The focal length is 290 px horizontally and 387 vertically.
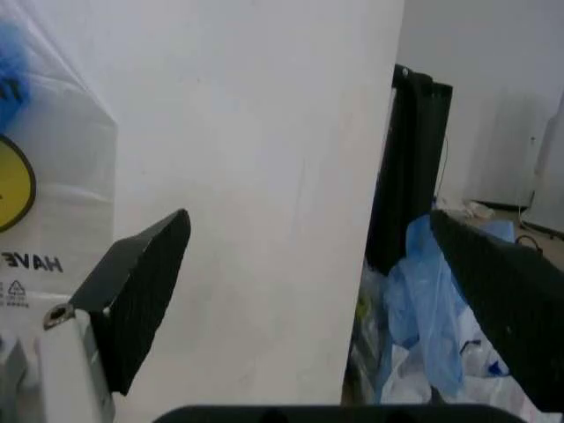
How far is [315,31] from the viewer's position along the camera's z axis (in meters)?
0.371

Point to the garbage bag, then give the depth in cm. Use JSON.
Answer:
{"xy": [36, 194], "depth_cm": 33.9}

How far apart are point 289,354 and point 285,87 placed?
31.7 cm

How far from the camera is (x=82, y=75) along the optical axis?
32.5 cm

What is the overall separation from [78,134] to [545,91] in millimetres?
3385

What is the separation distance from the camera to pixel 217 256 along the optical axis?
41.2 cm

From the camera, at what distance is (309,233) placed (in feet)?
1.432

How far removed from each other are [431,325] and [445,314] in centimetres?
3.4

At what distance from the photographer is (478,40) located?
2.256 m

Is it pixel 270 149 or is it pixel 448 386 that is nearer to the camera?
pixel 270 149

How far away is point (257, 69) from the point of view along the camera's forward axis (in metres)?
0.366

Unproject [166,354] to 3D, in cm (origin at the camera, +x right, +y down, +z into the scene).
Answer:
(-16.8, 15.8, 43.1)

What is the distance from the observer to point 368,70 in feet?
1.306

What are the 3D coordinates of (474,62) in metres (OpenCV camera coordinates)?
(1.584, -0.927, 2.286)

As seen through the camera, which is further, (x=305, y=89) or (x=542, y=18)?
(x=542, y=18)

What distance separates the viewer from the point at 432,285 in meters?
0.588

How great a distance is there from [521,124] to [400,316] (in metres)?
2.760

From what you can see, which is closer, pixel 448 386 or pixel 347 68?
pixel 347 68
